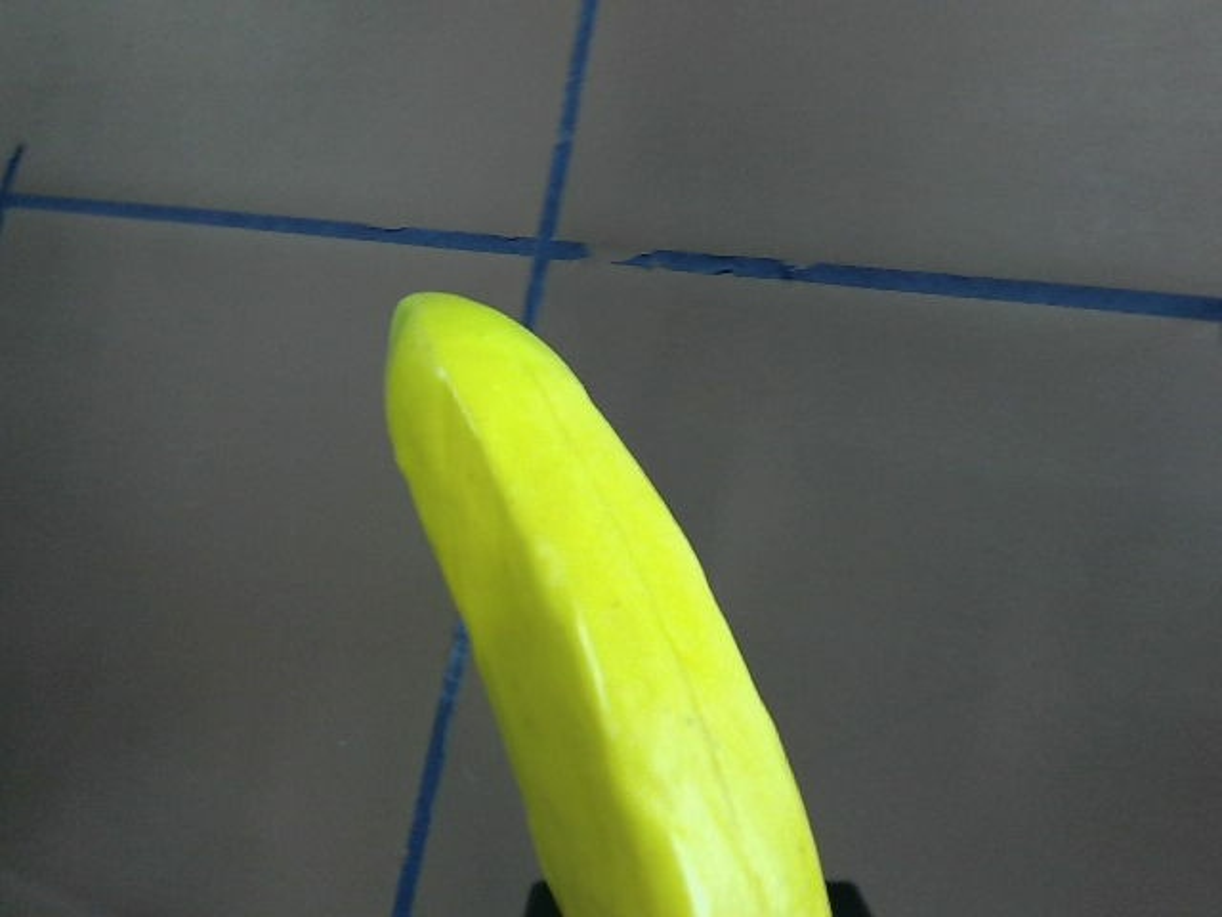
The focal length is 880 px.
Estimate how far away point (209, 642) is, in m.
0.486
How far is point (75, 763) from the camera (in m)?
0.502
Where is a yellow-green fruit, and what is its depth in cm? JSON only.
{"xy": [646, 755], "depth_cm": 11.8}
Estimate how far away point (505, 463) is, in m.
0.138
